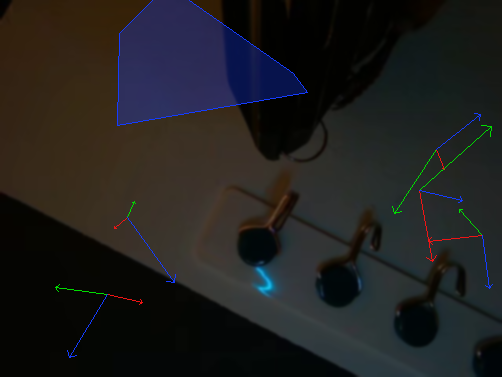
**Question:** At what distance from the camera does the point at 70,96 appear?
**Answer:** 0.153 meters

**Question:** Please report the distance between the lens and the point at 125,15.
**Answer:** 0.148 meters

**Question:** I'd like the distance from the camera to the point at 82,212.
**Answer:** 0.157 meters

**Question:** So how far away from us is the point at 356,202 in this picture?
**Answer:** 0.148 meters

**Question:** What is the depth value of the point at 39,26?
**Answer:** 0.151 meters

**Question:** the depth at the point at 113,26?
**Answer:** 0.149 meters

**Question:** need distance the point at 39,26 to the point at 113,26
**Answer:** 0.036 meters

